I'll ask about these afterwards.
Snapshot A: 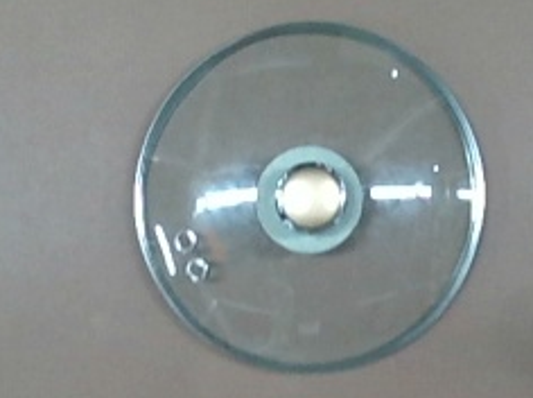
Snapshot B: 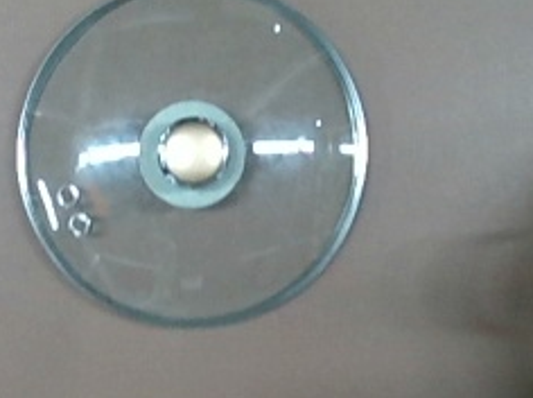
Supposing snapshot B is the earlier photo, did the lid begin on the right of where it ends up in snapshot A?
No

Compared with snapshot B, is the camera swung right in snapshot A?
No

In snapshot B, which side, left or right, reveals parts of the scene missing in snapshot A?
Right

